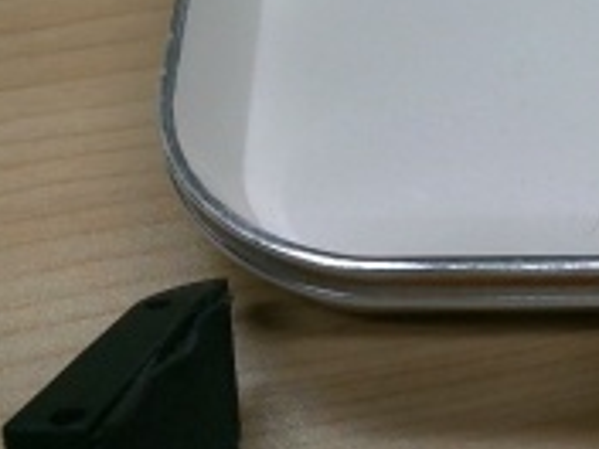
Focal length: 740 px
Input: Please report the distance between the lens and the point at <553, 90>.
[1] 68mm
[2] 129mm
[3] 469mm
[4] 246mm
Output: 2
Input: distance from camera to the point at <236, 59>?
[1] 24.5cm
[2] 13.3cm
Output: 2
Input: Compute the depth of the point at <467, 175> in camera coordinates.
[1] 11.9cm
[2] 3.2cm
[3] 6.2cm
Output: 1
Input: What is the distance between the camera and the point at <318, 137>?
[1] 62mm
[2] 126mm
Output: 2
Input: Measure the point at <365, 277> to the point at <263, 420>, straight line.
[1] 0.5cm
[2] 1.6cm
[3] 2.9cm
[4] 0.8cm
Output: 3
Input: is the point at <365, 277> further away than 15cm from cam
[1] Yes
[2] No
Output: 2
